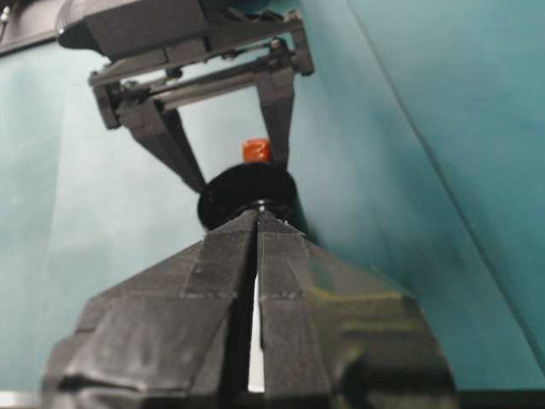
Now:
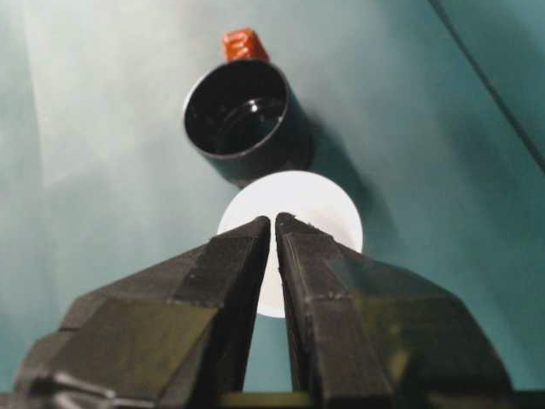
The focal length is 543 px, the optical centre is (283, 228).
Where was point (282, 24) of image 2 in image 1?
[295, 145]
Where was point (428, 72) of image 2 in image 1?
[418, 202]
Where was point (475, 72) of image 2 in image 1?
[460, 208]
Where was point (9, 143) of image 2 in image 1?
[23, 207]
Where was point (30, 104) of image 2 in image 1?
[52, 177]
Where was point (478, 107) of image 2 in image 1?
[460, 237]
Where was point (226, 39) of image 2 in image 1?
[246, 144]
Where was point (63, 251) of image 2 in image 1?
[52, 312]
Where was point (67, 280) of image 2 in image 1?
[50, 339]
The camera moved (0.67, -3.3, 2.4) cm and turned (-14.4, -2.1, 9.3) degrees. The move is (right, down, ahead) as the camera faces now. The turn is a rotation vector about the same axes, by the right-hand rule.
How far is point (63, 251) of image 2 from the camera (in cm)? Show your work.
Match in image 1: (52, 312)
Lens distortion: small
With the camera's turn undone = (52, 312) rotated by (14.4, 2.1, -9.3) degrees = (84, 209)
Disparity in y = 209 − 251 = -42 px
Pixels from centre = 209 − 228 = -19 px
Depth = (focal length × move down − pixels from centre × move ahead) ÷ disparity = (543 × (-3.3) − (-19) × 2.4) ÷ (-42) = (-1791.9 − (-45.6)) ÷ (-42) = -1746.3 ÷ (-42) = 41.6 cm
